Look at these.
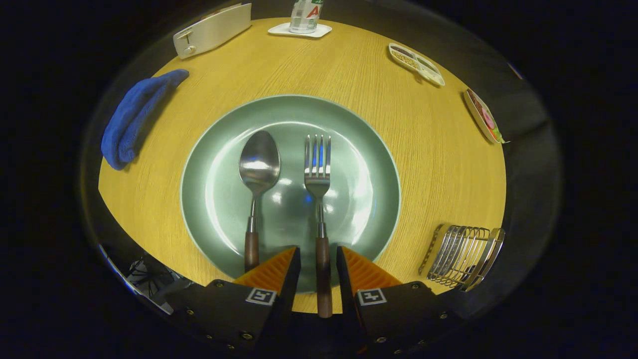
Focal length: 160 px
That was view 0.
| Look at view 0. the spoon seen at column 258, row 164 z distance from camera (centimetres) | 13.2 |
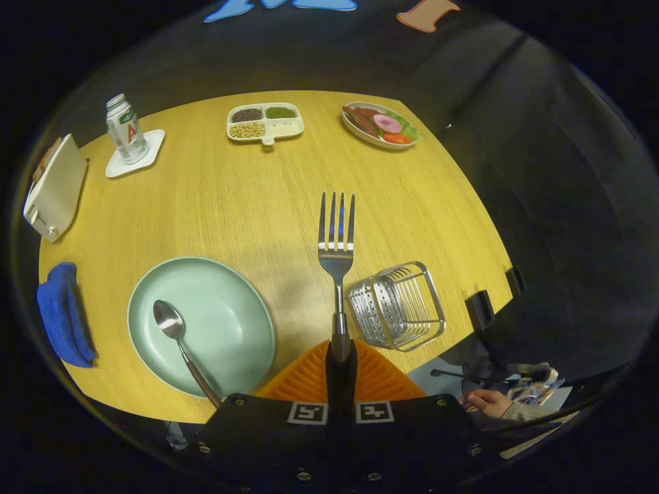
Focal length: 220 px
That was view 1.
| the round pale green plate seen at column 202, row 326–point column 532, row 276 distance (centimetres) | 89.5 |
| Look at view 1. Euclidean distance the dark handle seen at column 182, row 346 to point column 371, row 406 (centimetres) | 26.3 |
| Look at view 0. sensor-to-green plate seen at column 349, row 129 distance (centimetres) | 15.3 |
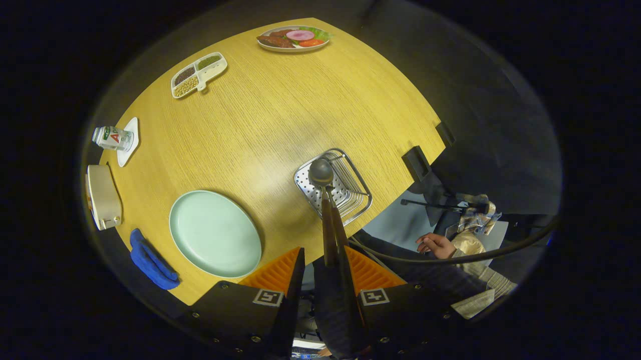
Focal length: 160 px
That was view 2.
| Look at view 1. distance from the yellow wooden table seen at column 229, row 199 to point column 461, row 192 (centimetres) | 53.2 |
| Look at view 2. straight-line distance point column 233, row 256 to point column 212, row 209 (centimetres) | 11.5 |
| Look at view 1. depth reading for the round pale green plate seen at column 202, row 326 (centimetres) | 23.0 |
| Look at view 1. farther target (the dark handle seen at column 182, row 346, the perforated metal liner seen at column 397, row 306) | perforated metal liner |
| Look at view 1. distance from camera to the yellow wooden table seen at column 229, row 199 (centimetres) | 32.5 |
